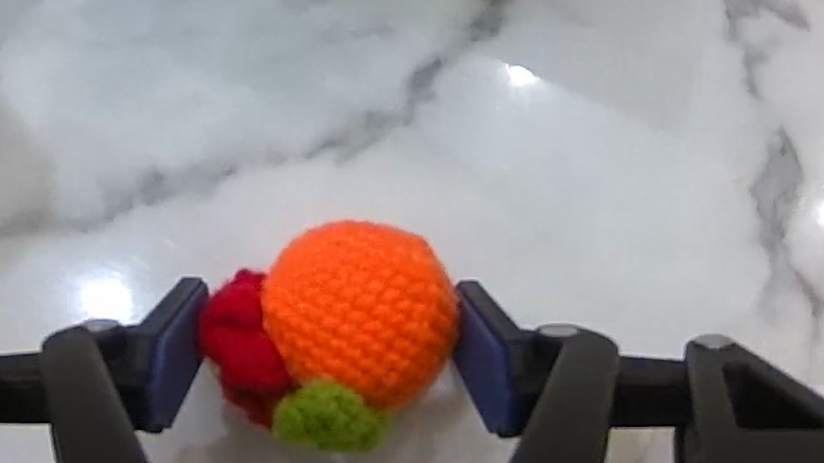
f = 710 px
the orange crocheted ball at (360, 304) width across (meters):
0.036
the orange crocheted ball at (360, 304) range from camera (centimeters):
11.8
